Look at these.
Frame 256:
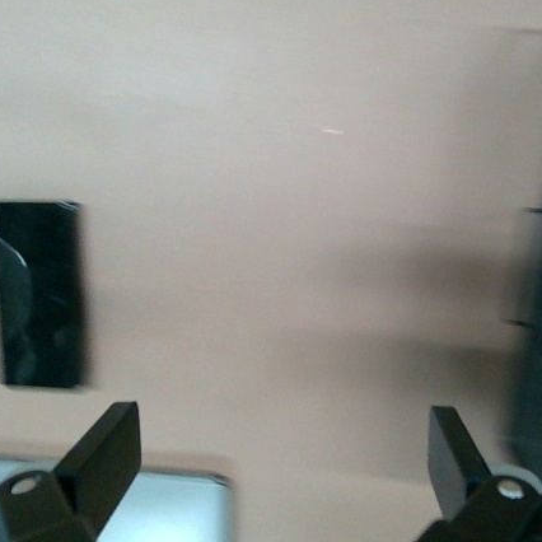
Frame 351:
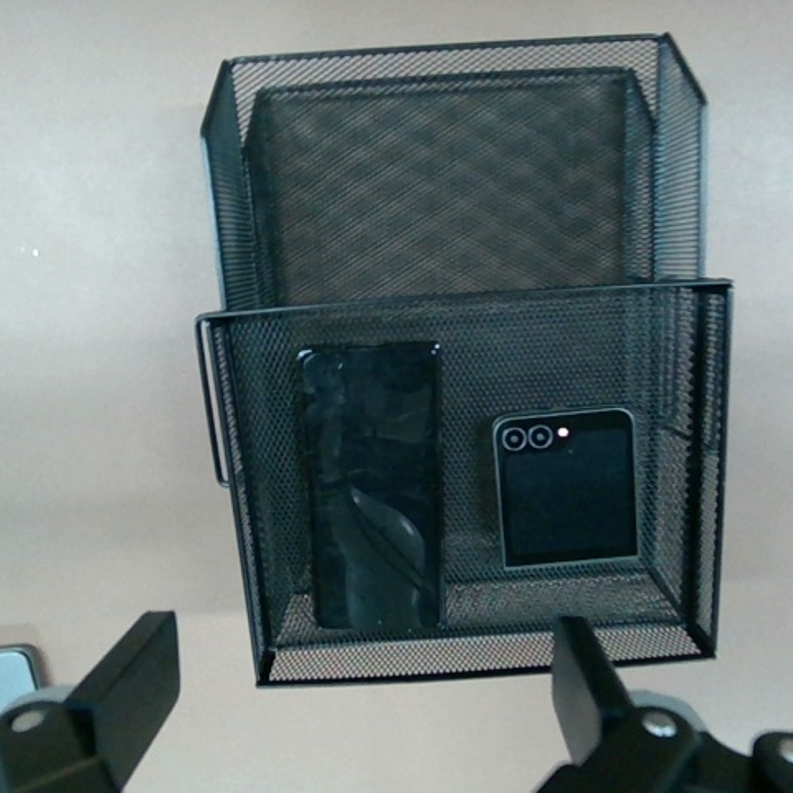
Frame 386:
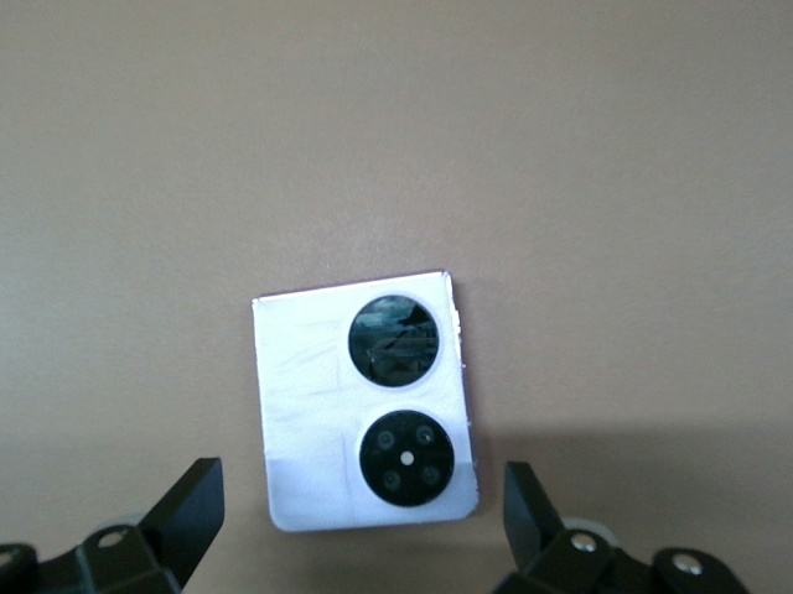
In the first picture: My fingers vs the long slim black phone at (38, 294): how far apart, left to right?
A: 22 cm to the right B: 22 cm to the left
B
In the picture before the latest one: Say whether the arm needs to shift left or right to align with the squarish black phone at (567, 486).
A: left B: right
B
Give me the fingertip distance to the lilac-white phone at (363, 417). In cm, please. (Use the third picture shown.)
2 cm
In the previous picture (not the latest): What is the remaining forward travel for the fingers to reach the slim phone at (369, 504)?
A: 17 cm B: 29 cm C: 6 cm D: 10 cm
A
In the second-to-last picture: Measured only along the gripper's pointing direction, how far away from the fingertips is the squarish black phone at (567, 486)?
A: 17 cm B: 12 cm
A
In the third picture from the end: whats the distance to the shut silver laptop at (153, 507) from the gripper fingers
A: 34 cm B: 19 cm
A
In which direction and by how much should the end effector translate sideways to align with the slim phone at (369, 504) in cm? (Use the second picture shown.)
1 cm to the left
